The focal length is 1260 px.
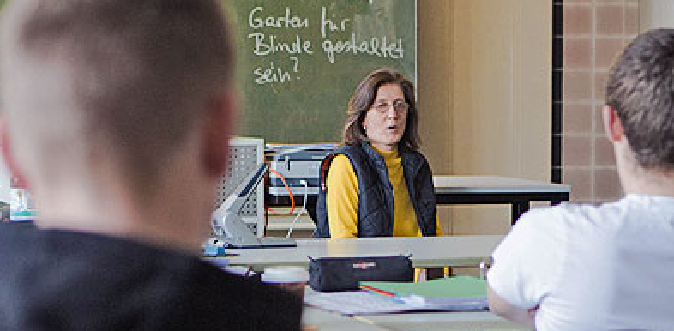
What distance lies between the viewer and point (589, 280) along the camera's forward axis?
1721 mm

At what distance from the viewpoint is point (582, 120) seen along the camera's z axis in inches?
259

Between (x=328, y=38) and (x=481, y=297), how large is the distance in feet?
12.1

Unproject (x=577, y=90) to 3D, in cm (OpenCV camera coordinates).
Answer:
(125, -39, 656)

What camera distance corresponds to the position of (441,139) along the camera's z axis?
644cm

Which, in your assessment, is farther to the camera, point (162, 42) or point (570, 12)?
point (570, 12)

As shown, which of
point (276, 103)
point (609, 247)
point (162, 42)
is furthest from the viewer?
point (276, 103)

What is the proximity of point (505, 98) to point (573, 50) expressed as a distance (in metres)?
0.44

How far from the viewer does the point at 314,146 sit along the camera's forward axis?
19.3 feet

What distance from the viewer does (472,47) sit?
254 inches

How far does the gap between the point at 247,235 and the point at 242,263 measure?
0.41 meters

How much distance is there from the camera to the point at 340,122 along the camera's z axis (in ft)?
20.5

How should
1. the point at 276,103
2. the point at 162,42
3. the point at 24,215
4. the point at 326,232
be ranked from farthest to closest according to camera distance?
1. the point at 276,103
2. the point at 326,232
3. the point at 24,215
4. the point at 162,42

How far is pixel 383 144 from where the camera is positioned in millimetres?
4443

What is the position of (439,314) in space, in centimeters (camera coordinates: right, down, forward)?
(21, 30, 254)

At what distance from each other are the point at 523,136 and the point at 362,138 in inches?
85.5

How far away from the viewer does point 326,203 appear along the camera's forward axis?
174 inches

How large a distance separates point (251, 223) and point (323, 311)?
8.44 feet

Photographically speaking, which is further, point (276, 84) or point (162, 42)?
point (276, 84)

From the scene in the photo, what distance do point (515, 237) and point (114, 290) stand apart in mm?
1229

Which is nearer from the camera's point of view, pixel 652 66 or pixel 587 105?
pixel 652 66

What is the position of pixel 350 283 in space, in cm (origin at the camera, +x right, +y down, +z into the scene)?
(3, 27, 284)

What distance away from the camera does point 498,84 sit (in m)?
6.46
